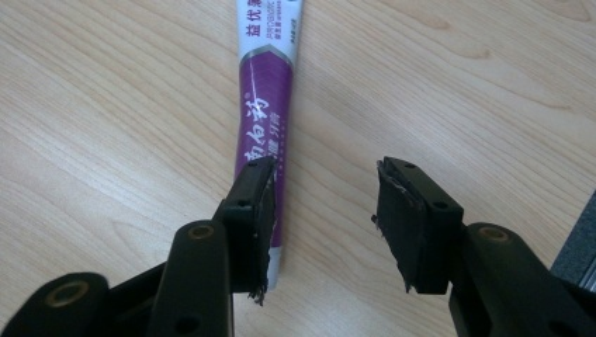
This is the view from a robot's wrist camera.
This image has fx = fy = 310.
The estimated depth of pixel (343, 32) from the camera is 199 millimeters.
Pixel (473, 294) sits 66 millimeters from the camera.
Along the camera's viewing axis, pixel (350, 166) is 194 millimeters out.
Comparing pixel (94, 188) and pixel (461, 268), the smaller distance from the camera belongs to pixel (461, 268).
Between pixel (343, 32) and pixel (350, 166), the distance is 87 millimeters.
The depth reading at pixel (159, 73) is 190 millimeters.
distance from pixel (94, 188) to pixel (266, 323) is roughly 132 millimeters
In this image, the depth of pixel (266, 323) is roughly 184 millimeters.
